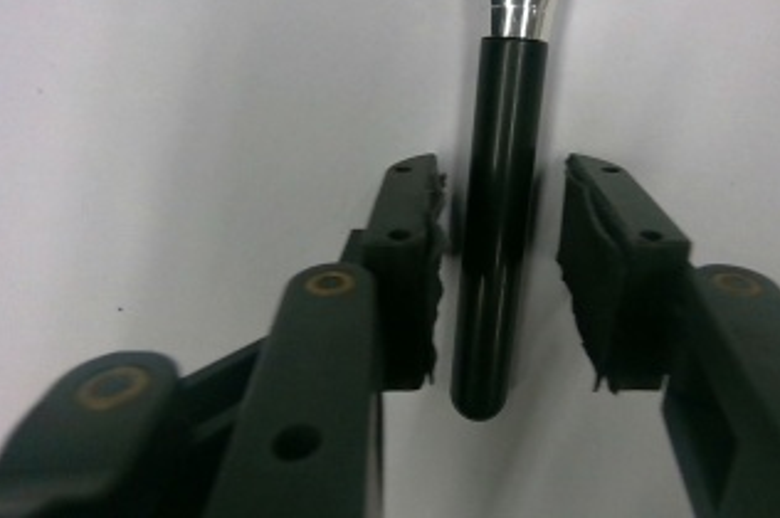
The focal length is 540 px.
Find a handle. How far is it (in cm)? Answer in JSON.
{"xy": [497, 233], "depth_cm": 9.6}
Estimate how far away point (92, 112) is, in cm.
11.1
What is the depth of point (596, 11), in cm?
10.2
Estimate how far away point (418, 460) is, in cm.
13.0
